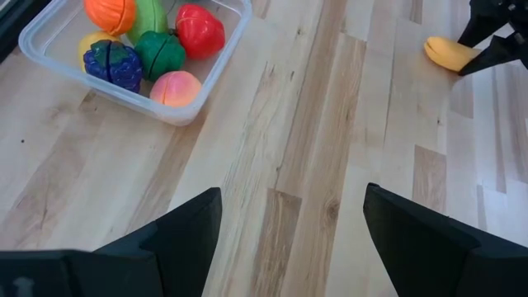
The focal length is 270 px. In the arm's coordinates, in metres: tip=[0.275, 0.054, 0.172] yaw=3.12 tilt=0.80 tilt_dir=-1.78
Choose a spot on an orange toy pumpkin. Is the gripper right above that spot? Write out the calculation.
Orange toy pumpkin: at (110, 13)
Going straight down, the gripper lands at: (243, 243)
Gap right in the picture ~ -0.145 m
Gap up in the picture ~ 0.202 m
Picture right, in the arm's axes = (cos(yaw), sin(yaw)) = (cos(3.12), sin(3.12)) = (-1.000, 0.022)
Picture up, in the arm's axes = (-sin(yaw), cos(yaw)) = (-0.022, -1.000)
Move = gap right * picture right + gap up * picture up = -0.145 * (-1.000, 0.022) + 0.202 * (-0.022, -1.000) = (0.141, -0.205) m
Goal = tip + move = (0.275, 0.054) + (0.141, -0.205) = (0.416, -0.151) m
Distance to move = sqrt(0.141**2 + (-0.205)**2) = 0.249 m
Lined up (within 0.02 m)? 0.249 >= 0.02, so no
